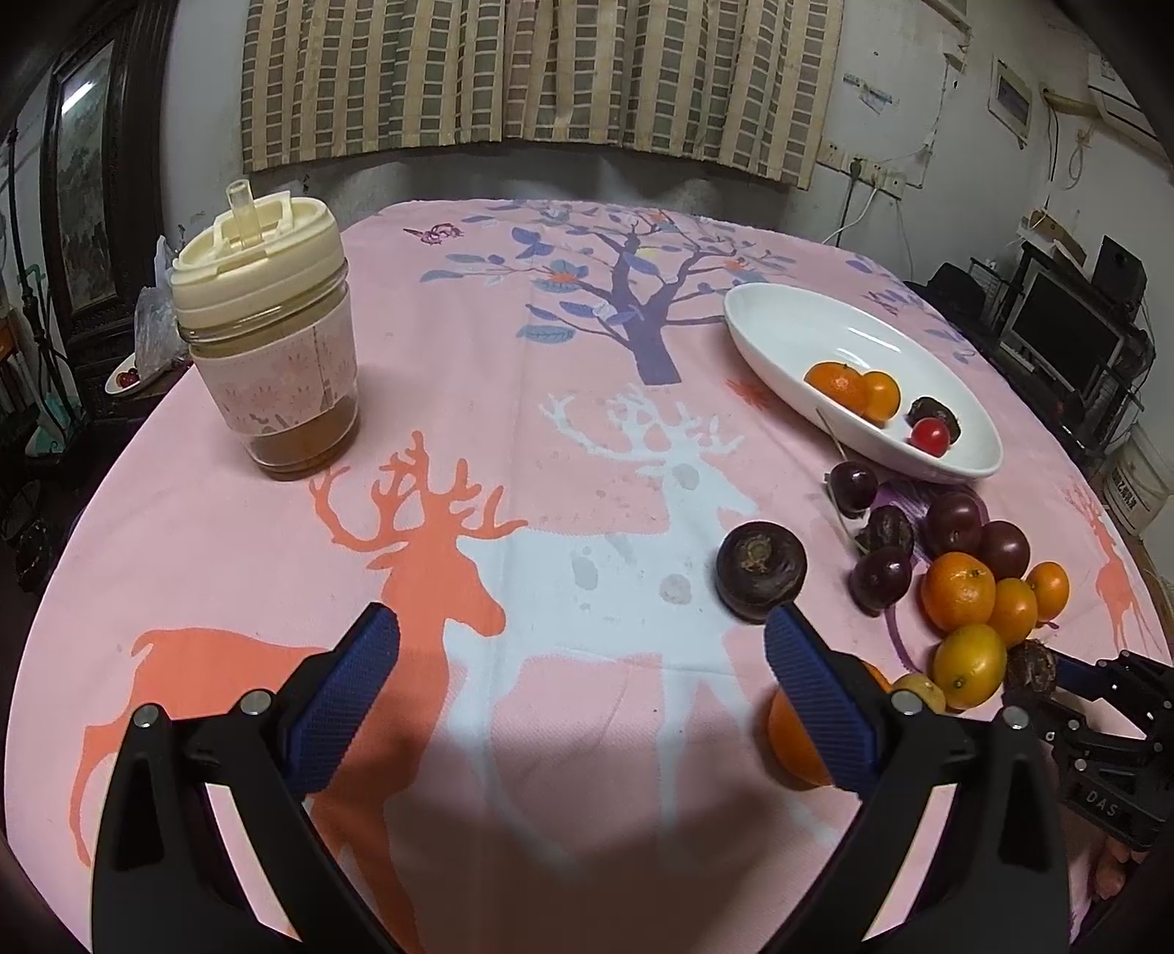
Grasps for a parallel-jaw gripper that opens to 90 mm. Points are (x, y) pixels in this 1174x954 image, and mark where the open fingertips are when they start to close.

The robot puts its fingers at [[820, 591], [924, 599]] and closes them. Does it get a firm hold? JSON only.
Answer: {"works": false, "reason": "blocked"}

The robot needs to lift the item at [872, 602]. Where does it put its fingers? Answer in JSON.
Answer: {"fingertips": [[840, 548], [904, 625]]}

